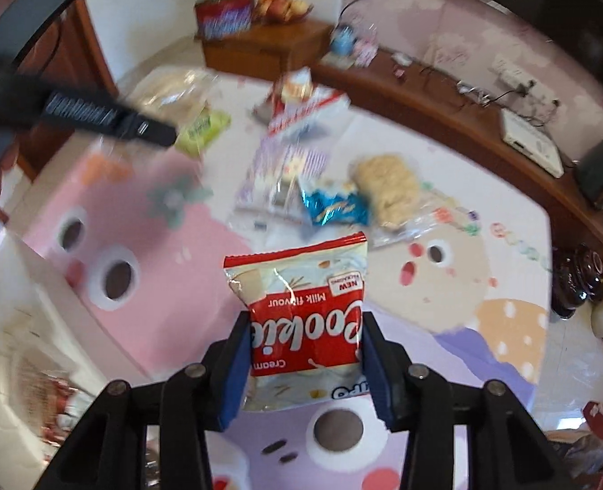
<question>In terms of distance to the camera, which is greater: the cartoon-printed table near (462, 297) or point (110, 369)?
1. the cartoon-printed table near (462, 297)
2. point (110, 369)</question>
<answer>1</answer>
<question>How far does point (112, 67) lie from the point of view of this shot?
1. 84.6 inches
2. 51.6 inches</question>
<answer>2</answer>
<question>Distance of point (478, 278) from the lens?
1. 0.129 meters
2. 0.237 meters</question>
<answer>2</answer>
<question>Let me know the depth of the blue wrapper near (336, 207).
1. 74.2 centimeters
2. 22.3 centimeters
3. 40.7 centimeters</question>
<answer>2</answer>
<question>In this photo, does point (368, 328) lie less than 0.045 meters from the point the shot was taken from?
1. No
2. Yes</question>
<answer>1</answer>
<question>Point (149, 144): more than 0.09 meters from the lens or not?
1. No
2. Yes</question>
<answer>2</answer>
